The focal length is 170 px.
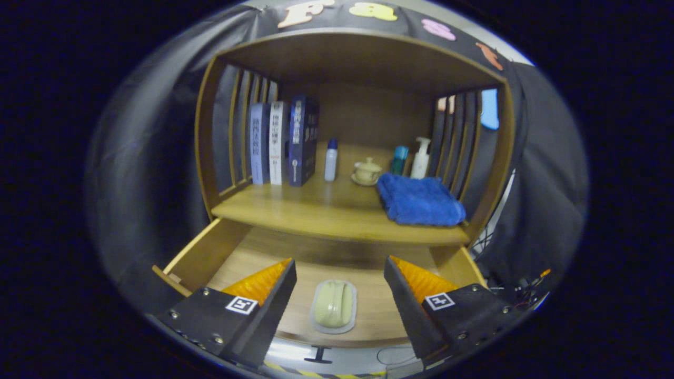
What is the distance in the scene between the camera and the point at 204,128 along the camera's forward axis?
0.209 metres

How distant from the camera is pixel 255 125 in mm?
354

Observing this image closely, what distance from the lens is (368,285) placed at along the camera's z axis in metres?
0.297

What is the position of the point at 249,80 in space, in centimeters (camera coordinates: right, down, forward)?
(-22.2, -32.4, 27.6)

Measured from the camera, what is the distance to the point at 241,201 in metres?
0.330

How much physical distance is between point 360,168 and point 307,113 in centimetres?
21.6

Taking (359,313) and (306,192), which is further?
(306,192)

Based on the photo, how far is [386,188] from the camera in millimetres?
368

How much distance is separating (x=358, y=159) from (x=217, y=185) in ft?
1.386

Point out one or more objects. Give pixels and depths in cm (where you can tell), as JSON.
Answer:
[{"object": "countertop", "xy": [327, 211], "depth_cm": 33.5}, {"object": "folded blue towel", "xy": [419, 199], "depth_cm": 30.6}, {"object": "white pump bottle", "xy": [420, 158], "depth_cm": 45.3}, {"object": "light oval dish", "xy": [334, 306]}, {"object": "wooden drawer", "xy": [210, 252], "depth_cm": 25.0}, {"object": "saucer", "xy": [366, 183], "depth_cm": 47.6}]

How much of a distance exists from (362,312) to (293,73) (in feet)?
2.195

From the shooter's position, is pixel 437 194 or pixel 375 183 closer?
pixel 437 194

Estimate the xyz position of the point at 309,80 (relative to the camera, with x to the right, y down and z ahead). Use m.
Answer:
(-0.102, -0.432, 0.428)

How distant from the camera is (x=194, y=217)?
59.3 cm

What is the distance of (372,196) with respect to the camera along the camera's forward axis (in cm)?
42.5

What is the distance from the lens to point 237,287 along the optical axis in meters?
0.083

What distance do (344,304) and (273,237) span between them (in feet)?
0.846

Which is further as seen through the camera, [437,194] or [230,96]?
[230,96]
